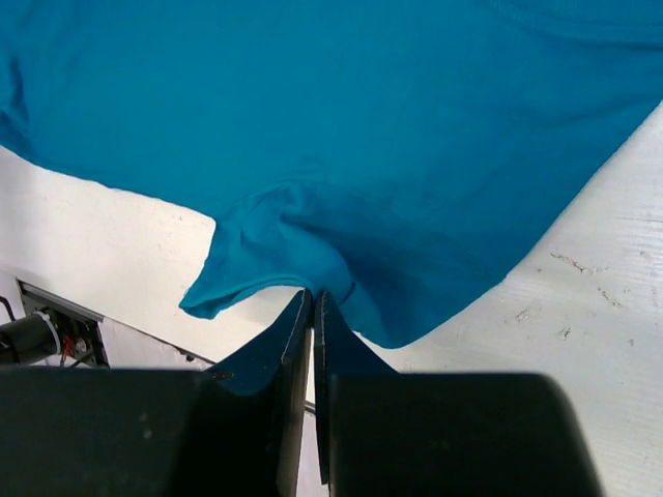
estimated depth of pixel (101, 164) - 37.8 cm
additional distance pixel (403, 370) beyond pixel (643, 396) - 7.0 cm
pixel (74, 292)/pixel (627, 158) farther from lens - pixel (74, 292)
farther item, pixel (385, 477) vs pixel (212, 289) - pixel (212, 289)
